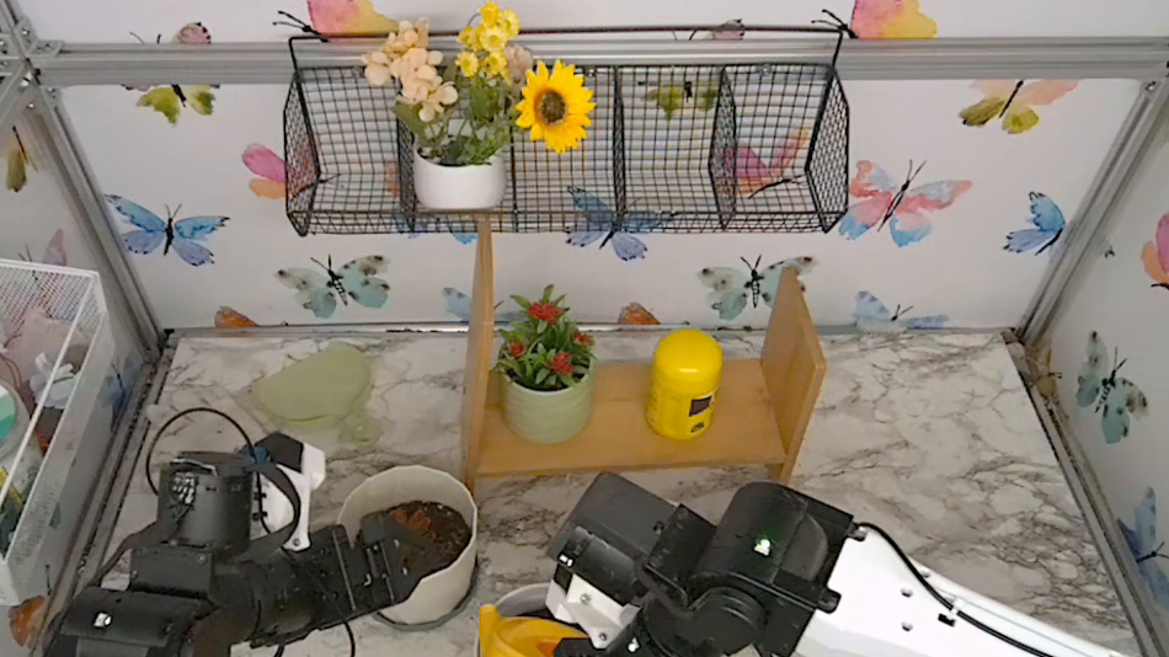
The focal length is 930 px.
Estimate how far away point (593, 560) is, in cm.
54.6
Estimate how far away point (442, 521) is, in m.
0.956
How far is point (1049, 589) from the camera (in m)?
0.998
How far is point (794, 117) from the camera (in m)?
0.978
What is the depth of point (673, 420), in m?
0.997
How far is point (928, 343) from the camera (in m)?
1.236
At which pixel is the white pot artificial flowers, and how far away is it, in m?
(459, 117), 0.968 m
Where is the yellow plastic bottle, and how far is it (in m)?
(687, 364), 0.959 m
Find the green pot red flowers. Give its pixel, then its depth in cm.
(545, 361), 93.8 cm
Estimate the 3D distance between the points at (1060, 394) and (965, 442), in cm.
20.7
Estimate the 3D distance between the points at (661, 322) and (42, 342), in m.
0.755
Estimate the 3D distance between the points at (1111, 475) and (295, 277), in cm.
105.5
